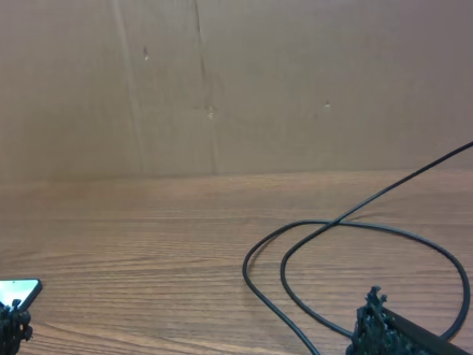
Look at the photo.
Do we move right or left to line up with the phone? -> left
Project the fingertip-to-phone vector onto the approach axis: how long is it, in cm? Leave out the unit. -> 25.8
